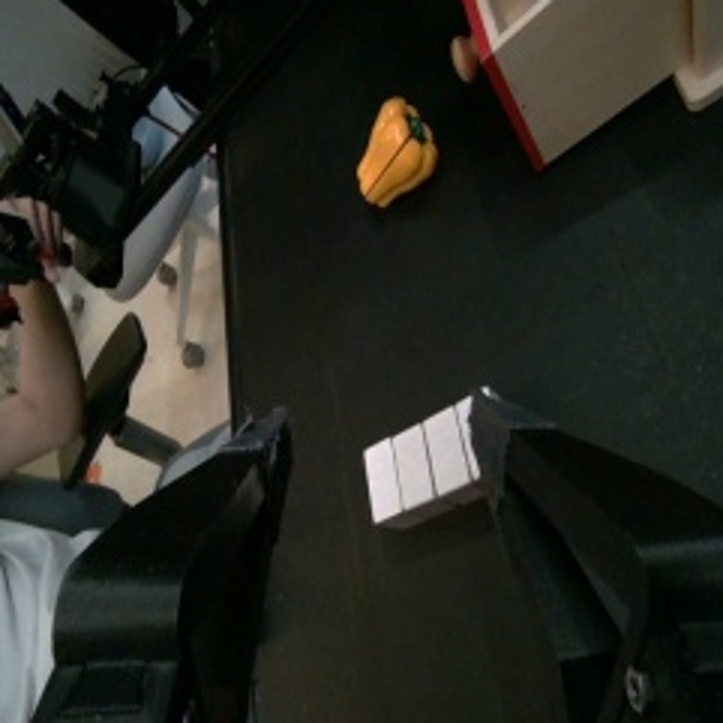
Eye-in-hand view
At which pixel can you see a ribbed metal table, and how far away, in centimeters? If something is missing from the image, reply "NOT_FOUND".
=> NOT_FOUND
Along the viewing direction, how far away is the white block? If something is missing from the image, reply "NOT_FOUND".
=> I'd say 30.4cm.
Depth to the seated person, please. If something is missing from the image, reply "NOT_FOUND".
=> I'd say 69.6cm.
